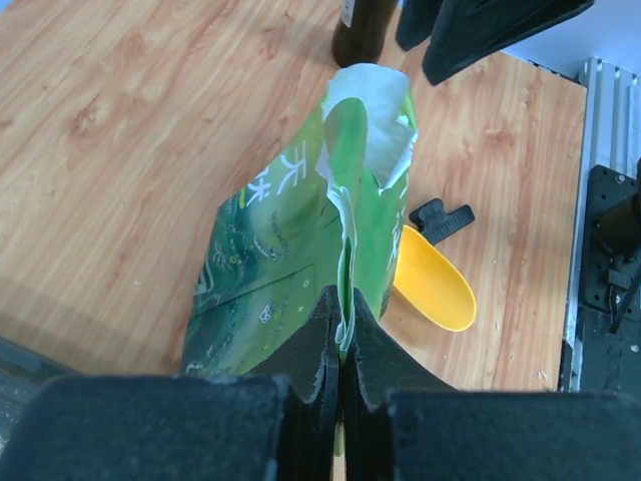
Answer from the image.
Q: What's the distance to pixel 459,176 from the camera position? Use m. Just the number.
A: 0.511
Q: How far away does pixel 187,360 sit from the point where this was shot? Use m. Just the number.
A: 0.357
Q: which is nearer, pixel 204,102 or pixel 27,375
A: pixel 27,375
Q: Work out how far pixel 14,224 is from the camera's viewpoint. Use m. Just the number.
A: 0.410
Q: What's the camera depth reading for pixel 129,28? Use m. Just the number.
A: 0.522
